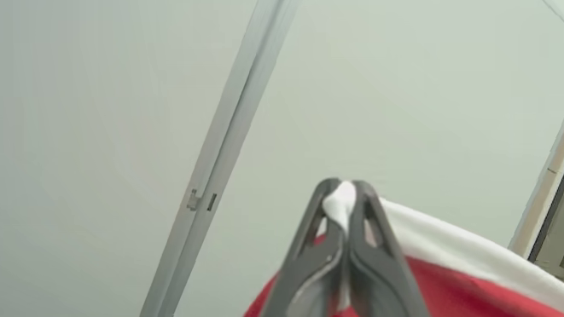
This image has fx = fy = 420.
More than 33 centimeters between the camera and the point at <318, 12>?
yes
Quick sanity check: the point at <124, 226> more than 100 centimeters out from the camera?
no
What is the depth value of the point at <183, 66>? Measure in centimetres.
about 67.2 centimeters
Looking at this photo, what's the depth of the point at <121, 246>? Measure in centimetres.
about 70.1 centimeters
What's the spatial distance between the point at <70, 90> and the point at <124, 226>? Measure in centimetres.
about 22.1 centimeters
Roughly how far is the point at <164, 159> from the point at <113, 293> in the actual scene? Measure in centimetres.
about 24.0 centimeters
